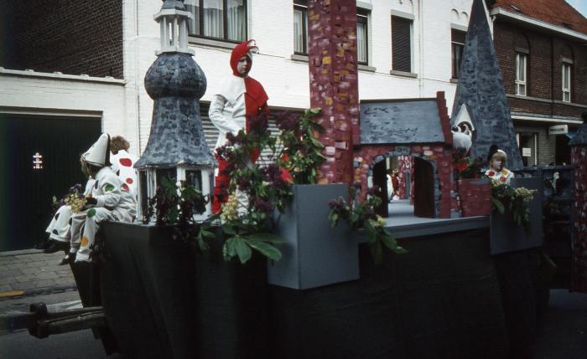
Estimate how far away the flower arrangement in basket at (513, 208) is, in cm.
400.8
